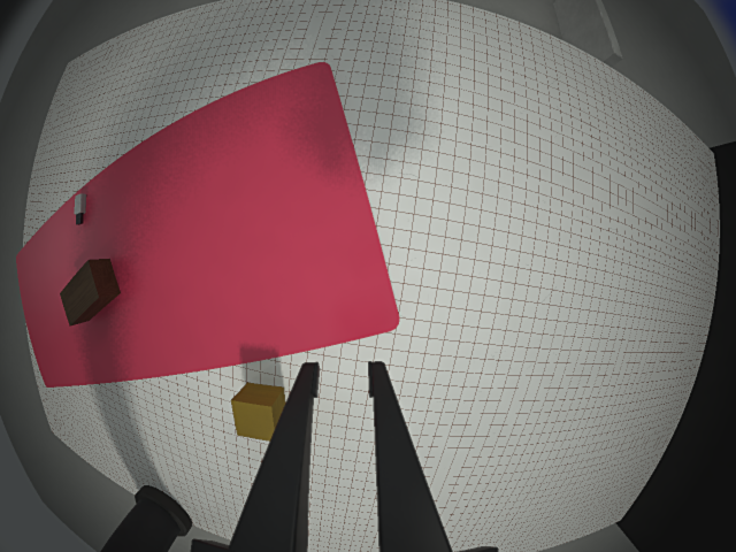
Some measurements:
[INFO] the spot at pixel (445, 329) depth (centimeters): 21
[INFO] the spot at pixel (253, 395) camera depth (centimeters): 19
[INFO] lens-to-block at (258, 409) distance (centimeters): 18
